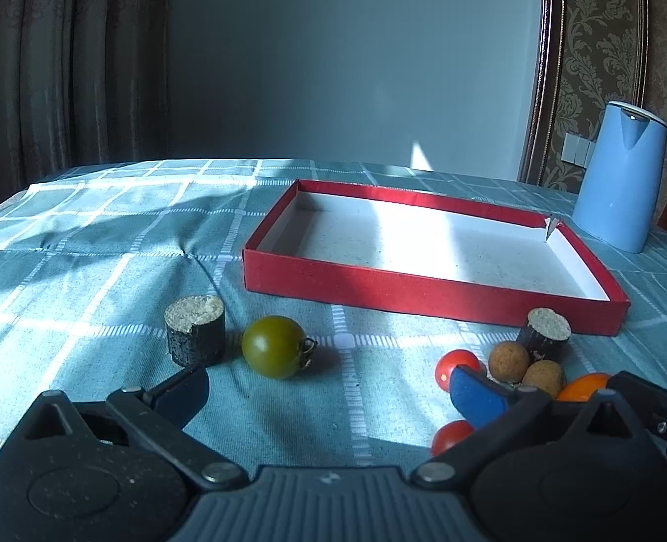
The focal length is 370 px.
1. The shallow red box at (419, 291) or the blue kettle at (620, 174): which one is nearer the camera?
The shallow red box.
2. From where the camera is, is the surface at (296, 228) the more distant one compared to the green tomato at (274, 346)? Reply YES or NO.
YES.
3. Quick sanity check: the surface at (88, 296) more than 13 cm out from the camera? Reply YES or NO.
YES.
